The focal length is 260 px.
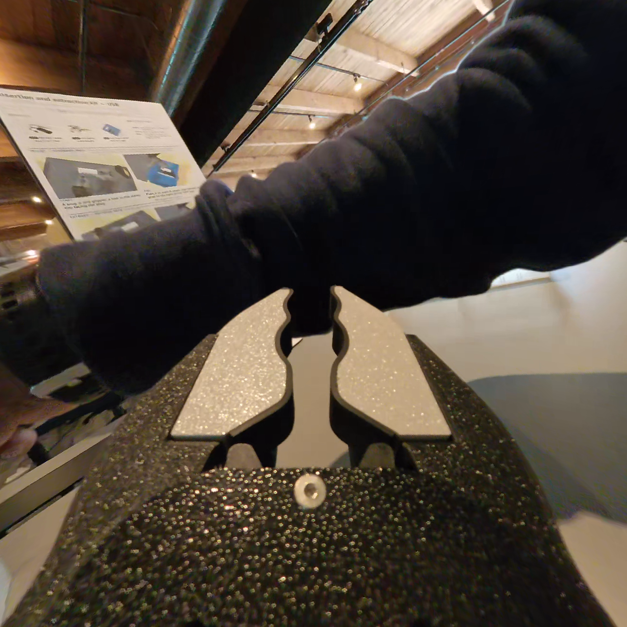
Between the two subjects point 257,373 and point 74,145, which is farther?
point 74,145

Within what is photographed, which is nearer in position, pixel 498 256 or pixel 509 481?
pixel 509 481

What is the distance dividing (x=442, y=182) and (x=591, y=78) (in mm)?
65

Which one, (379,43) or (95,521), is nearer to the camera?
(95,521)

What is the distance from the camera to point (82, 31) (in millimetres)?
1906

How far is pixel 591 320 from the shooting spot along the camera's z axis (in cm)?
28.6

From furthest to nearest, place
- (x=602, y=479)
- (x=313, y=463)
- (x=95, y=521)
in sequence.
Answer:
(x=313, y=463)
(x=602, y=479)
(x=95, y=521)

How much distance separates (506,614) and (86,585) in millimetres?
60

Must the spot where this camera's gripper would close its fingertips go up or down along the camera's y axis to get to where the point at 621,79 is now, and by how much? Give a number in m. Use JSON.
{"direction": "up", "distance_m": 0.085}

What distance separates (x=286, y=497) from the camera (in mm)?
48

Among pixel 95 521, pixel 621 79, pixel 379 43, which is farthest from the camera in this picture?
pixel 379 43

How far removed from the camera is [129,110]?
21.80 inches

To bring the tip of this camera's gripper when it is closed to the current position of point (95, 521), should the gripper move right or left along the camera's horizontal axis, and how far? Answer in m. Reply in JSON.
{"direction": "left", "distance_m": 0.039}

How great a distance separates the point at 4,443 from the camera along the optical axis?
0.14 metres

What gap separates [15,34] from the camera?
7.447ft

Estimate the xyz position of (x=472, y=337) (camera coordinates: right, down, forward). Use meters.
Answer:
(0.204, 0.031, 0.336)

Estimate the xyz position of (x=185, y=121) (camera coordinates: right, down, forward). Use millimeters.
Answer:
(-1590, -2391, 3279)

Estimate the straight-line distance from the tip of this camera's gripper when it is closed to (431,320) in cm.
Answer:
34.0

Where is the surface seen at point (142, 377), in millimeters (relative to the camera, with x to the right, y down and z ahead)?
(-81, 30, 125)

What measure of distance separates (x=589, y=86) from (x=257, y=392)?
183 millimetres

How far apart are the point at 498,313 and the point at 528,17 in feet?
1.08

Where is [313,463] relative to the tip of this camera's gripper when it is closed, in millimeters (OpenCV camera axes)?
(1, 148, 95)

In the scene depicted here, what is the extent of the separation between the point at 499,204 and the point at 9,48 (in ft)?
13.59

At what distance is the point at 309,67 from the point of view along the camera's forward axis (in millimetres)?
3424

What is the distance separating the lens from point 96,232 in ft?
1.51

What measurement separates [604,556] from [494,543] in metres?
0.16

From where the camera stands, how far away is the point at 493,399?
0.23 meters
